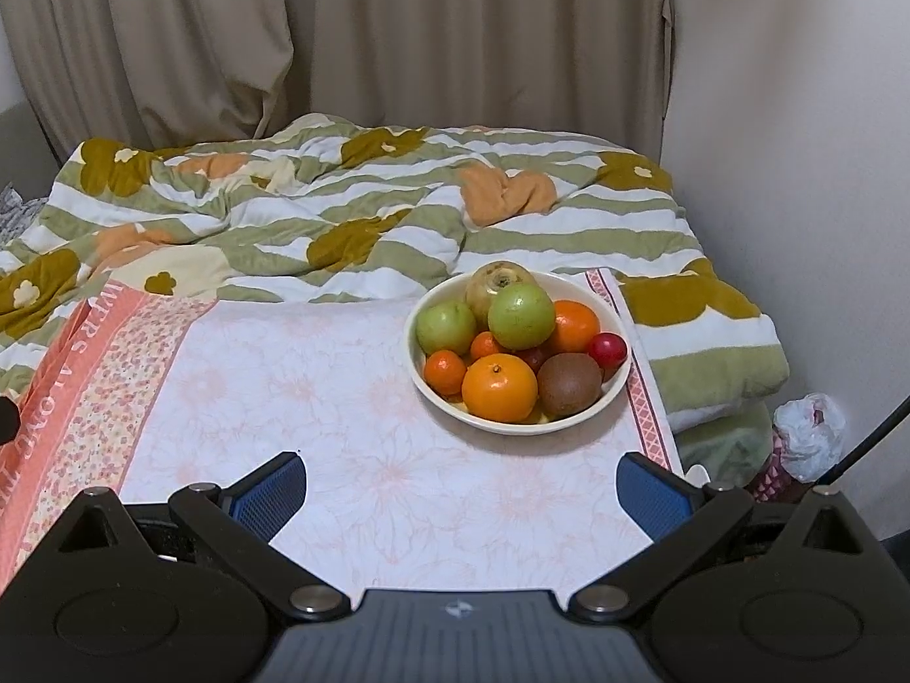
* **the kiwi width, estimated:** 5.1 cm.
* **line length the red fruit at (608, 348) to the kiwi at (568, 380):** 5.2 cm.
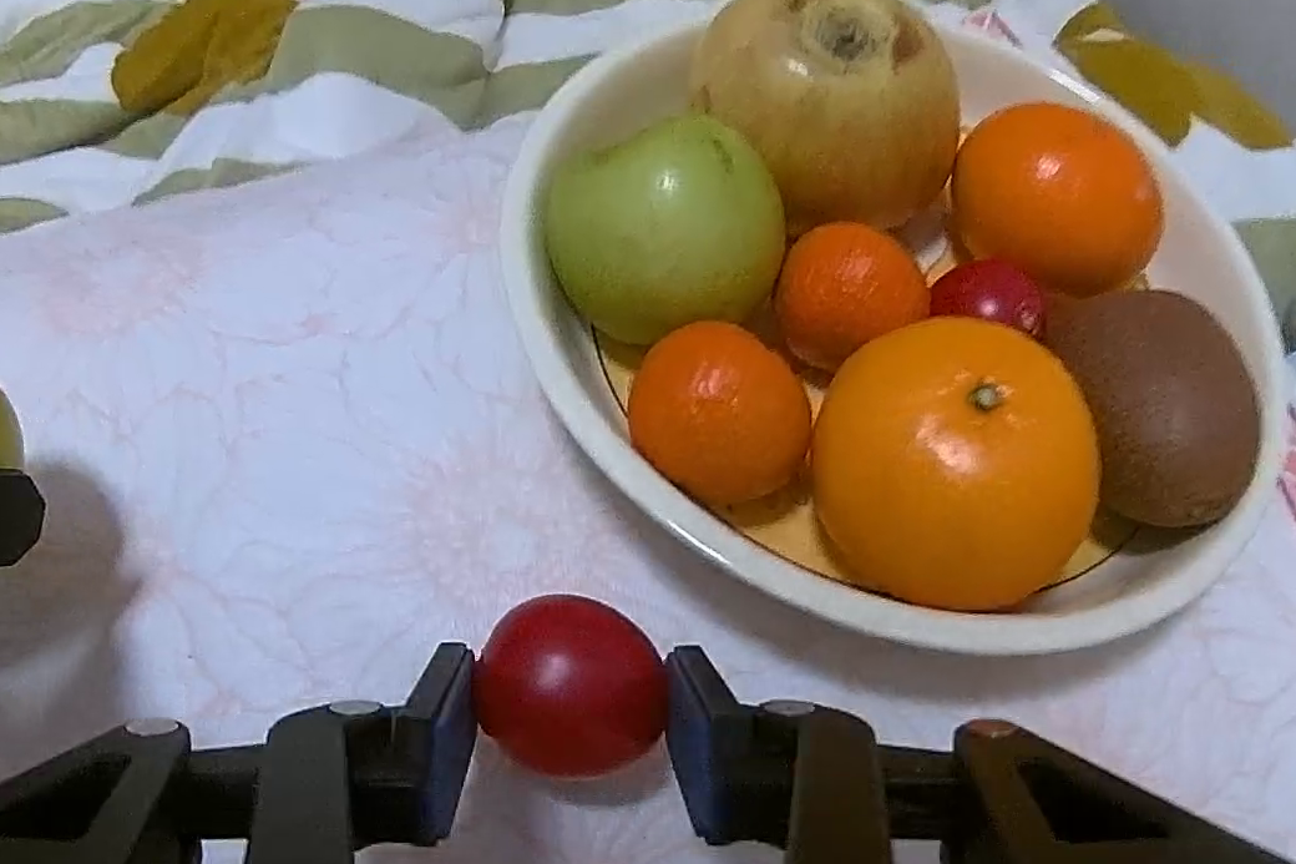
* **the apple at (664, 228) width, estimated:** 5.0 cm.
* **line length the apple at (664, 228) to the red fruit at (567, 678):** 9.7 cm.
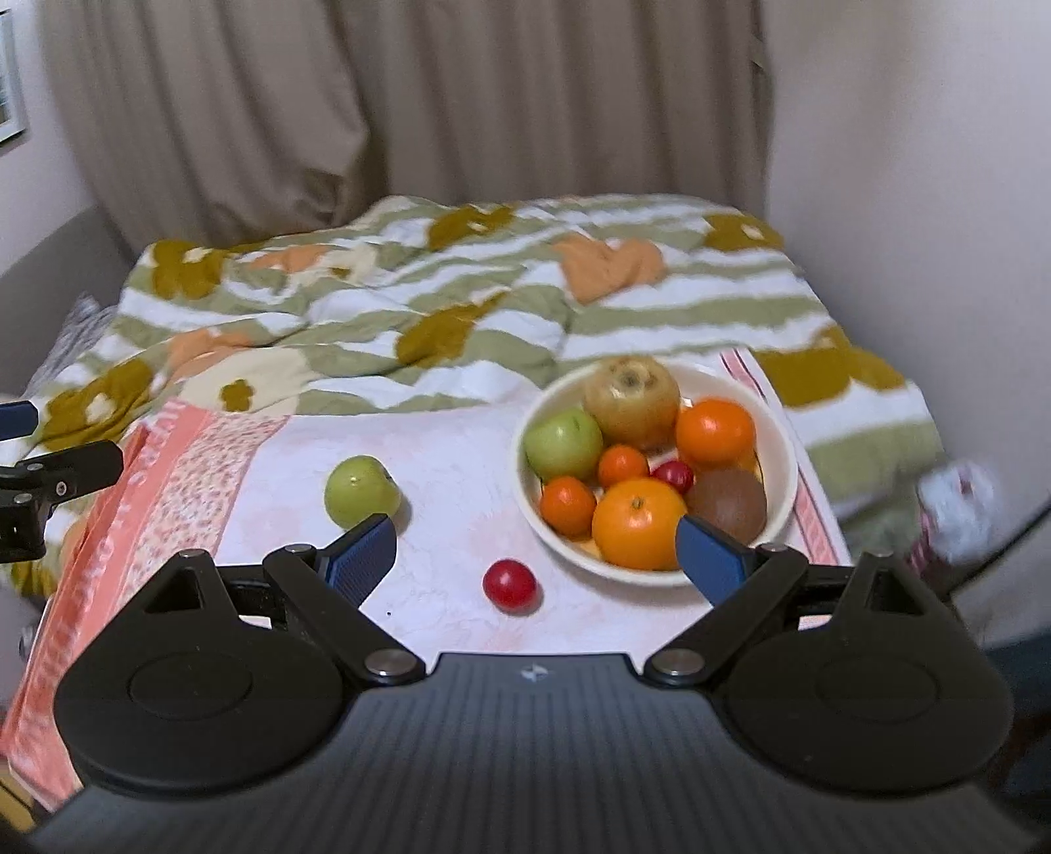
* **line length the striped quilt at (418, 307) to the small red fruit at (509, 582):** 71.8 cm.
